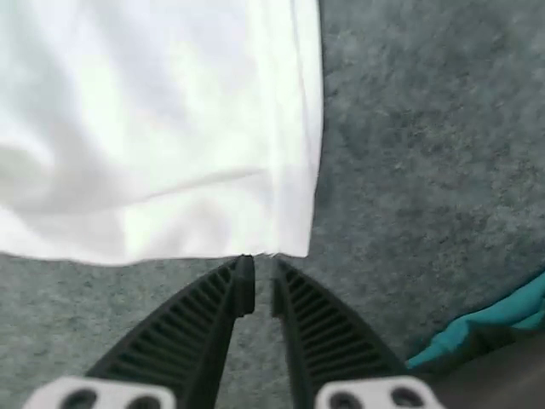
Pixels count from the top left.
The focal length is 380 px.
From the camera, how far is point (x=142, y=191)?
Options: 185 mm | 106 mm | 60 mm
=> 185 mm
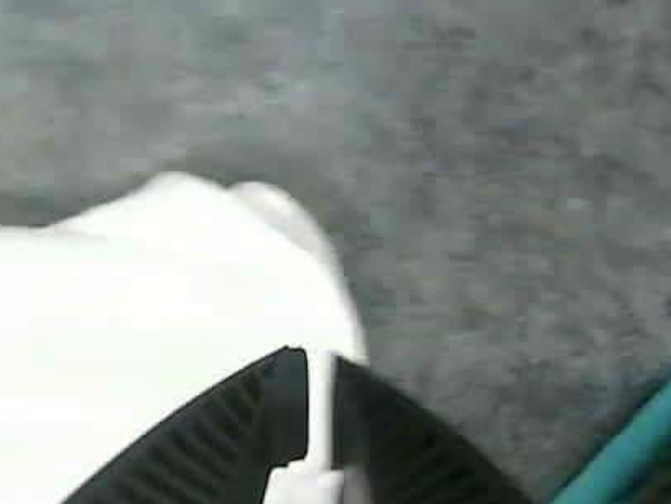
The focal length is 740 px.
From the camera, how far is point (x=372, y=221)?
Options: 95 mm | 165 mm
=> 165 mm
